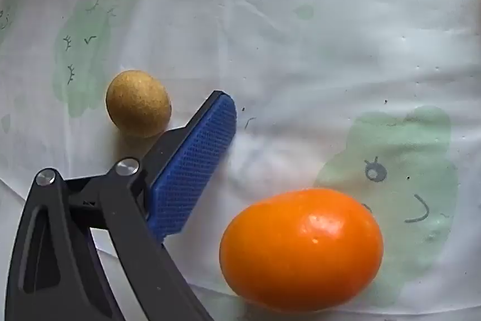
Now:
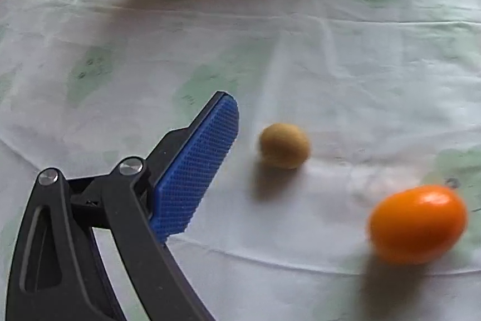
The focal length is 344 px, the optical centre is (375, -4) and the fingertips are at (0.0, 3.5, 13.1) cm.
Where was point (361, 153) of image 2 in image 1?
[241, 114]
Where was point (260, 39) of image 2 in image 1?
out of view
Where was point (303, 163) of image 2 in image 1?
[161, 128]
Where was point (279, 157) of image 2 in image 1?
[124, 122]
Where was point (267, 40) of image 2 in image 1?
out of view
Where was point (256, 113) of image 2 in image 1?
[121, 54]
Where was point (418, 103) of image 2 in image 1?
[336, 30]
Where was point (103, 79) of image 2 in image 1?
[7, 31]
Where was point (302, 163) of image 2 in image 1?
[159, 128]
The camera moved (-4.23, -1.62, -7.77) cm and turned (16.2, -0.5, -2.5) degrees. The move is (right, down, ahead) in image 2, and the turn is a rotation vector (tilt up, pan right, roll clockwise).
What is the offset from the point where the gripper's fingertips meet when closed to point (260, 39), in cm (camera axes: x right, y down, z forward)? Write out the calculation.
In image 1: out of view, so can't triangulate
Estimated depth ≈ 24.0 cm
Right of the camera ≈ -8.5 cm
Down from the camera ≈ 3.2 cm
Offset = (right, down, depth) − fingertips = (-8.5, 3.2, 24.0) − (0.0, 3.5, 13.1) = (-8.5, -0.3, 10.9) cm
Is that point where the fingertips would close? no
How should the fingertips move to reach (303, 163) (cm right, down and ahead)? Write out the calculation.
In image 1: (161, 128)
Lens distortion: too large to triangulate
Estimated depth ≈ 16.1 cm
Right of the camera ≈ -3.8 cm
Down from the camera ≈ 8.7 cm
Offset = (right, down, depth) − fingertips = (-3.8, 8.7, 16.1) − (0.0, 3.5, 13.1) = (-3.8, 5.2, 3.0) cm
Is that point where the fingertips would close? no
